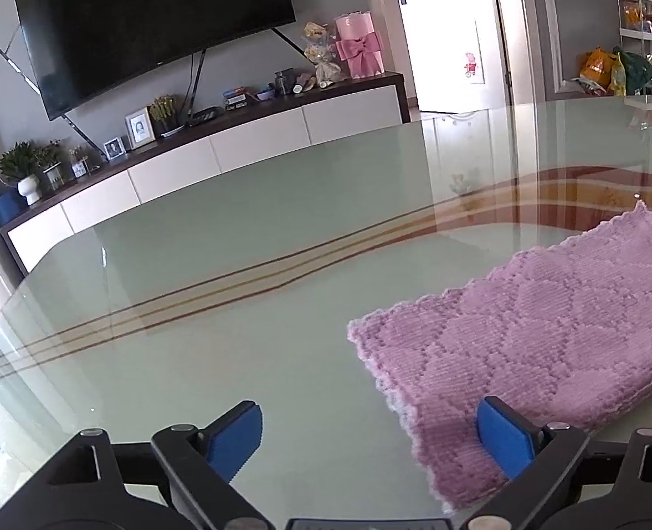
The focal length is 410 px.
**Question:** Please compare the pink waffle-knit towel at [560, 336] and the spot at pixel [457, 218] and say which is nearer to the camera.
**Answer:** the pink waffle-knit towel at [560, 336]

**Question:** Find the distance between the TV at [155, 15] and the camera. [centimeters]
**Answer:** 143.8 centimeters

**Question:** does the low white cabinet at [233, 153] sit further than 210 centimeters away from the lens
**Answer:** no

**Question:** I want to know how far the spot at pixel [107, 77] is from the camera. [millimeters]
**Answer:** 1530 millimeters

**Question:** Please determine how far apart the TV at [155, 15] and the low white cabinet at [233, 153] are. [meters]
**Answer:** 0.759 meters

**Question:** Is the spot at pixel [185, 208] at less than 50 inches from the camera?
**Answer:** yes

